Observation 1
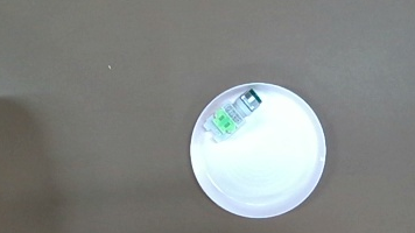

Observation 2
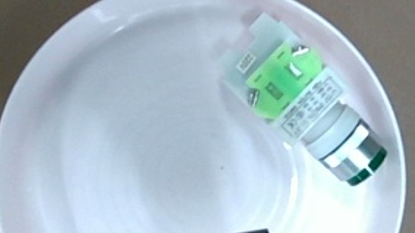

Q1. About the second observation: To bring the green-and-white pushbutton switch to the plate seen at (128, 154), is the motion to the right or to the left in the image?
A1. left

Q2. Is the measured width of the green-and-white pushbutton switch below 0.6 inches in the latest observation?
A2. no

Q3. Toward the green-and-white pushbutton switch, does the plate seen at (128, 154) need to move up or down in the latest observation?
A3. up

